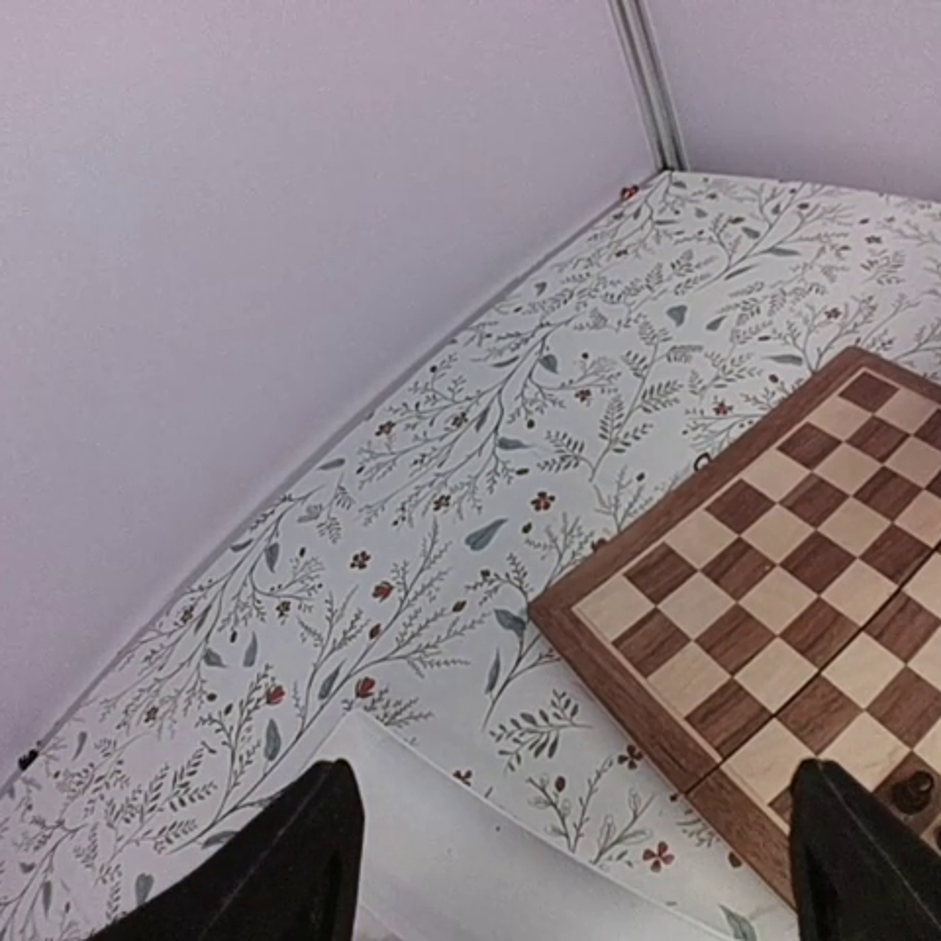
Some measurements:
- Left or right of the gripper: the chessboard at pixel [824, 598]?
- right
- Looking down the gripper's axis, how far ahead of the tips is the chessboard at pixel [824, 598] in cm?
- 19 cm
